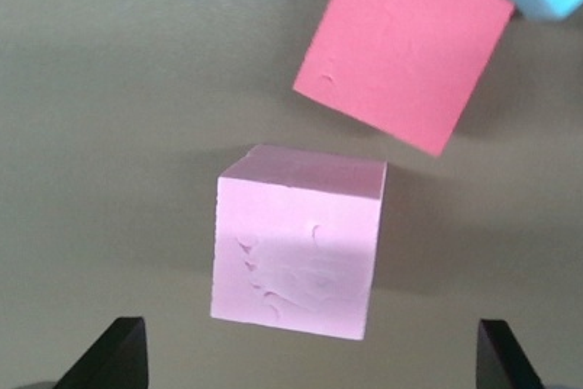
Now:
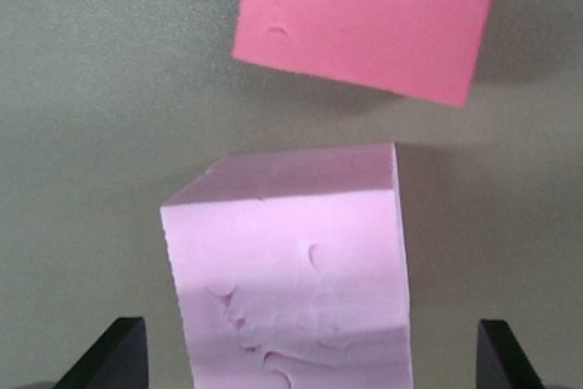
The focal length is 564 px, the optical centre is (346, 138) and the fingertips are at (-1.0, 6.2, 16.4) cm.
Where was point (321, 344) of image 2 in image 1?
[306, 294]
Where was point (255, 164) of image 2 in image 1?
[284, 157]
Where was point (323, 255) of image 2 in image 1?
[322, 233]
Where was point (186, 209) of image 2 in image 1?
[235, 182]
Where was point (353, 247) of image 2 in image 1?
[343, 233]
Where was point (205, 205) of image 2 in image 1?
[249, 182]
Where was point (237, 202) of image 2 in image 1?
[271, 185]
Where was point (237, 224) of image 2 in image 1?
[268, 199]
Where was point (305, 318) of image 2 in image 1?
[299, 273]
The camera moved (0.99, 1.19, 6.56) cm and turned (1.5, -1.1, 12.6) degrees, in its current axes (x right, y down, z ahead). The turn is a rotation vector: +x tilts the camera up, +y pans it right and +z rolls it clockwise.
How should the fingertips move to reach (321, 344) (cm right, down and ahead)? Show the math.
Same point in image 1: (306, 294)
Lens distortion: small
Without the rotation = (306, 294) rotated by (-1.5, 1.1, -12.6) degrees = (353, 314)
Parallax in x = 353 - 321 = 32 px
Pixels from centre = 353 - 346 = 7 px
Depth = (focal length × move right - pixels from centre × move ahead) / parallax = (564 × 0.99 - 7 × 6.56) / 32 = (558.36 - 45.92) / 32 = 512.44 / 32 = 16.0 cm
Right of the camera = (x - centre x) × depth / focal length = (321 - 346) × 16.0 / 564 = -0.7 cm
Down from the camera = (y - centre y) × depth / focal length = (344 - 138) × 16.0 / 564 = 5.8 cm
From the fingertips = (right, down, depth) - fingertips = (-0.7, 5.8, 16.0) - (-1.0, 6.2, 16.4) = (0.3, -0.4, -0.4) cm
Between the fingers? yes
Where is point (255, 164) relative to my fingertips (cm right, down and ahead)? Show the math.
Same point in image 1: (284, 157)
Lens distortion: small
Without the rotation = (284, 157) rotated by (-1.5, 1.1, -12.6) degrees = (302, 184)
Parallax in x = 302 - 255 = 47 px
Pixels from centre = 302 - 346 = -44 px
Depth = (focal length × move right - pixels from centre × move ahead) / parallax = (564 × 0.99 - (-44) × 6.56) / 47 = (558.36 - (-288.64)) / 47 = 847 / 47 = 18.0 cm
Right of the camera = (x - centre x) × depth / focal length = (255 - 346) × 18.0 / 564 = -2.9 cm
Down from the camera = (y - centre y) × depth / focal length = (164 - 138) × 18.0 / 564 = 0.8 cm
From the fingertips = (right, down, depth) - fingertips = (-2.9, 0.8, 18.0) - (-1.0, 6.2, 16.4) = (-1.9, -5.4, 1.6) cm
Between the fingers? no
